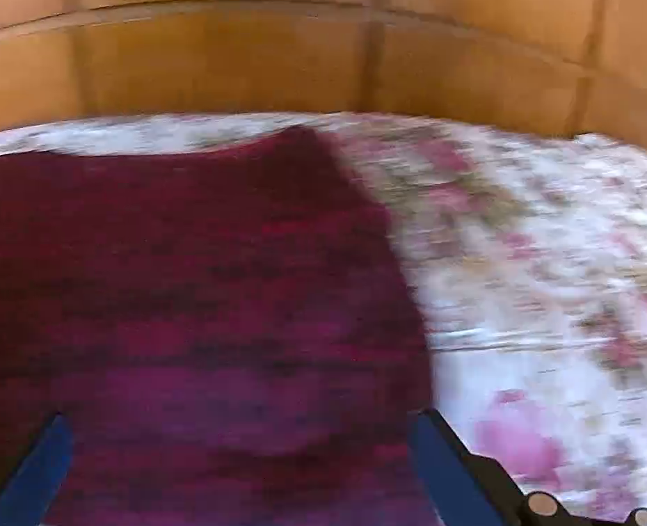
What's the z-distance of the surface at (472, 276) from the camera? ~34.0 centimetres
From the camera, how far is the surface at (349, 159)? ~46.3 centimetres
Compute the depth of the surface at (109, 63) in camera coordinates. ~49.5 centimetres
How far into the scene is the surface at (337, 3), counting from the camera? ~48.4 centimetres
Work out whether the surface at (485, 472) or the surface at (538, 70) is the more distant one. the surface at (538, 70)
